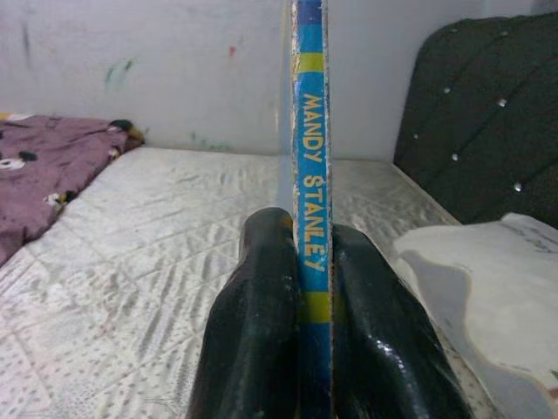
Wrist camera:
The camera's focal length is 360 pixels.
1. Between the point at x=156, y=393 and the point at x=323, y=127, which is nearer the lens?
The point at x=323, y=127
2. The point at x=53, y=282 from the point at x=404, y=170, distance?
116.6 cm
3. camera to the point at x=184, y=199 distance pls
98.9 cm
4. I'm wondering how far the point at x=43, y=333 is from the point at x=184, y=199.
50.9 cm
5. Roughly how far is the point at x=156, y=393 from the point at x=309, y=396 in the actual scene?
48.2 cm
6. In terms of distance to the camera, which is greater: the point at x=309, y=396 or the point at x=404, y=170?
The point at x=404, y=170
